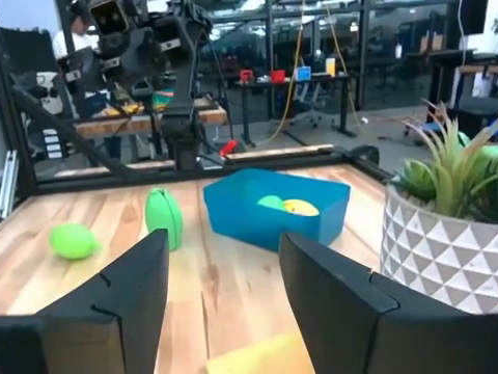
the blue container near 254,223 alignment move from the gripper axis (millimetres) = right by 61; down by 151
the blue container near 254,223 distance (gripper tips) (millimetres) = 352
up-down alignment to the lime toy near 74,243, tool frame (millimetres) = down by 181
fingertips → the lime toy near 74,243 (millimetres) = 403
